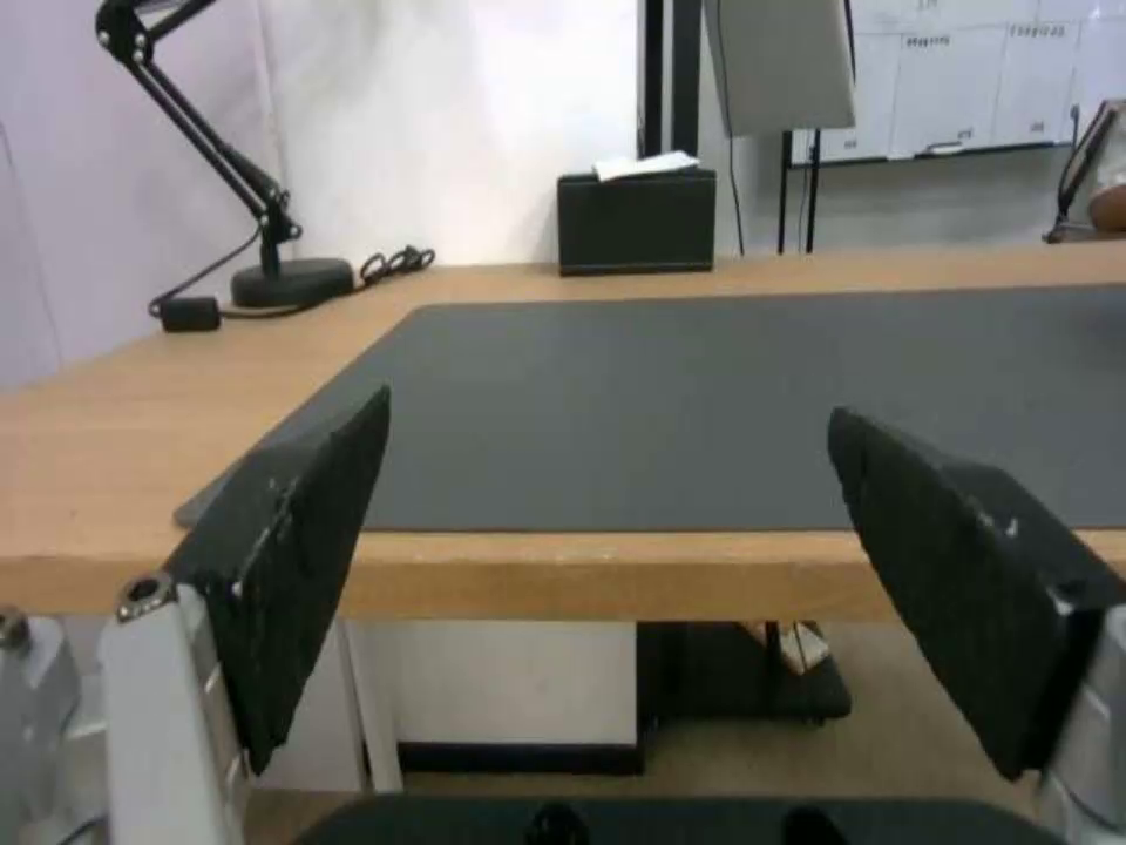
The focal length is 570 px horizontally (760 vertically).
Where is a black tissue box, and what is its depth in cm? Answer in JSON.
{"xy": [635, 224], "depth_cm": 74.2}
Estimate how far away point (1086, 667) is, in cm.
7.2
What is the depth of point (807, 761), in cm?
113.4
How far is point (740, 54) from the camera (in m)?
1.858
